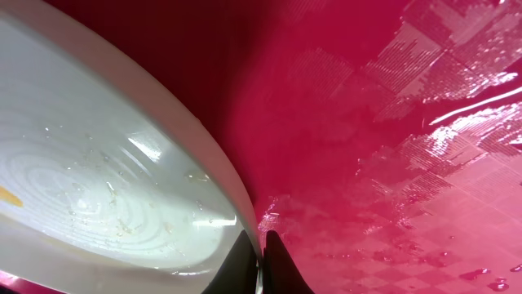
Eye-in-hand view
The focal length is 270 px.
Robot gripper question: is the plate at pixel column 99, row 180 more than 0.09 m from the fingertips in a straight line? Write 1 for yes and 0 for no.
0
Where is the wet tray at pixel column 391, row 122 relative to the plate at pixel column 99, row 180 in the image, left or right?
right
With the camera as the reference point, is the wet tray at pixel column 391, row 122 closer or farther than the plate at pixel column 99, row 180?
closer
